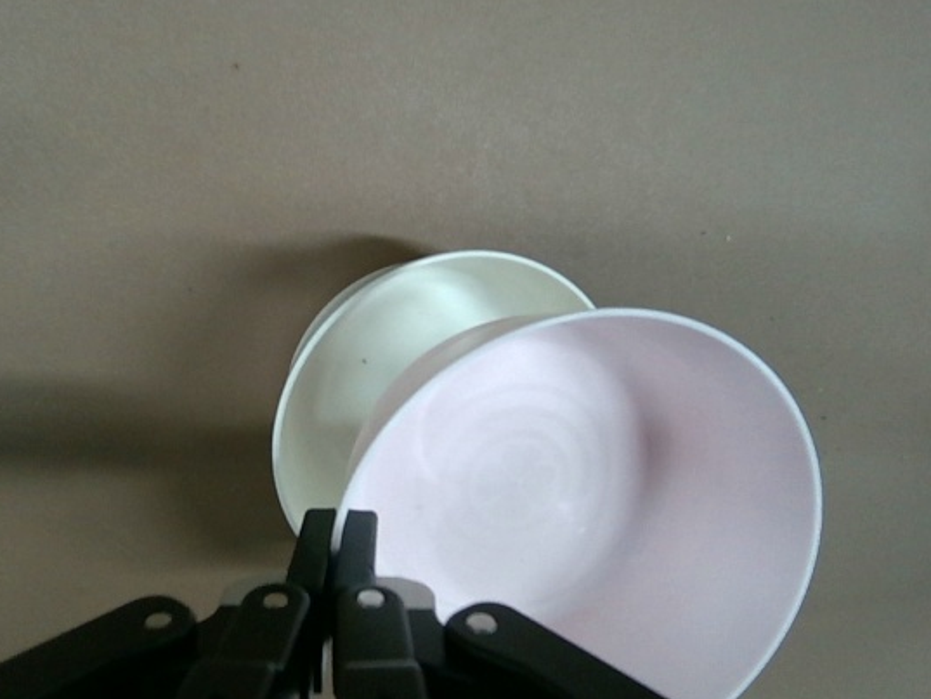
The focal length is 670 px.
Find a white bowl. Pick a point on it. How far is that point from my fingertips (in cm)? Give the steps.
Where the fingertips would meet: at (339, 577), depth ≈ 16.4 cm
White bowl: at (371, 365), depth ≈ 23.0 cm
Ahead = object depth − fingertip depth = 23.0 − 16.4 = 6.6 cm
Right of the fingertips ≈ 0.7 cm
Down from the fingertips ≈ -4.8 cm
Straight-line distance = √(ahead² + right² + down²) = √(6.6² + 0.7² + (-4.8)²) = 8.2 cm
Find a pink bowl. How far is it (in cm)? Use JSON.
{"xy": [602, 483], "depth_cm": 18.6}
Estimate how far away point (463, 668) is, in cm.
10.7
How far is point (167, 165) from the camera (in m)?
0.205
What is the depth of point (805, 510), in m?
0.155
